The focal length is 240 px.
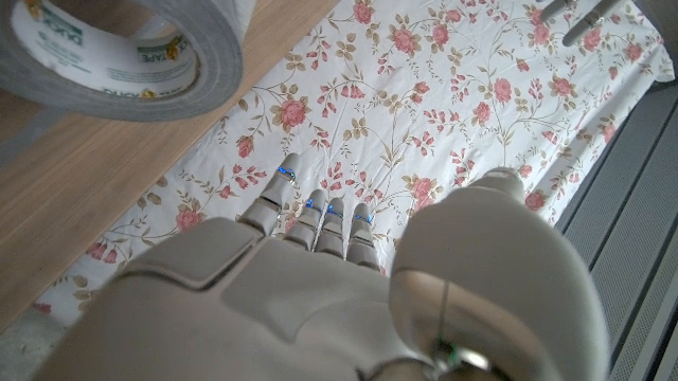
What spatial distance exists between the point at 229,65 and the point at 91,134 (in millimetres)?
231

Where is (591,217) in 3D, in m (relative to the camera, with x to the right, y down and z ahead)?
(1.209, 0.085, 1.147)

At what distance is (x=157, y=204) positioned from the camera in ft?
1.542

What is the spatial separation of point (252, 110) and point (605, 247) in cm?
166.3

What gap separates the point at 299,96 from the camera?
536 millimetres

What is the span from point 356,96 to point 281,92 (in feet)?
0.576

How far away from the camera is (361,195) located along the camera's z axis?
0.573 metres

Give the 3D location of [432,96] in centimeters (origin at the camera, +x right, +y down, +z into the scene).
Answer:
(23.3, -24.5, 61.3)

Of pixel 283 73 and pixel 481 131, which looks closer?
pixel 283 73

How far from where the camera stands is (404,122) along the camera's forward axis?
0.596 meters

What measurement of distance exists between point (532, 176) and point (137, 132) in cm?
88.7

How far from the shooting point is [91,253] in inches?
17.35

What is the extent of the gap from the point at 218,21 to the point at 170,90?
0.231 feet

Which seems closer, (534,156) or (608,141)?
(534,156)

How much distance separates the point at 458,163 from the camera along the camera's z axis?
0.630 meters

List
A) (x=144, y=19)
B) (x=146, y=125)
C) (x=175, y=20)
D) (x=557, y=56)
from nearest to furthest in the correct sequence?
(x=175, y=20)
(x=144, y=19)
(x=146, y=125)
(x=557, y=56)

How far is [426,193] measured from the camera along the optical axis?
0.611m

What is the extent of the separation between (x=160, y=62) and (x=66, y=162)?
20.0 cm

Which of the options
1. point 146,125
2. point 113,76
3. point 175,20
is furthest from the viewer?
point 146,125

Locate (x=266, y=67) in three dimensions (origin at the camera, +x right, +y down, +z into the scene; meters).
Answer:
(-0.159, -0.252, 0.488)

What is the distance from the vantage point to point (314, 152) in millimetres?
545

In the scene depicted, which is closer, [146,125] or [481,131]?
[146,125]

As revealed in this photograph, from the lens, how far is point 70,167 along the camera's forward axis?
268mm
